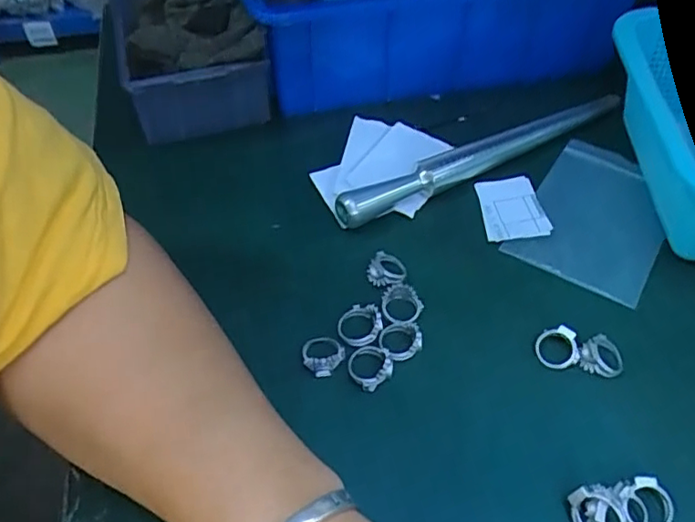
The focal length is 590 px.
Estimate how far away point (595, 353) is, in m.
0.293
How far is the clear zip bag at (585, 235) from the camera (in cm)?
36.1
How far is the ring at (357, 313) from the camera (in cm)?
31.1
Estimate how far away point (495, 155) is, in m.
0.381
